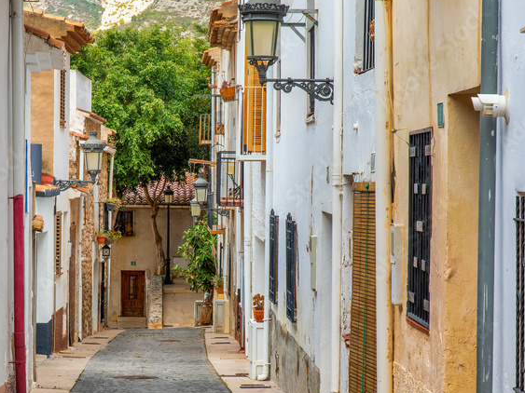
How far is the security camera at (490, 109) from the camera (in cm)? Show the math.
Opposite edges: (473, 108), (507, 108)
Actual size ≈ 19.4 cm
Size in pixels = 507 - 473 = 34 px
Focal length ≈ 980 px
Distance from the camera = focal length · actual size / size in pixels = 980 · 19.4 / 34 = 559.2 cm
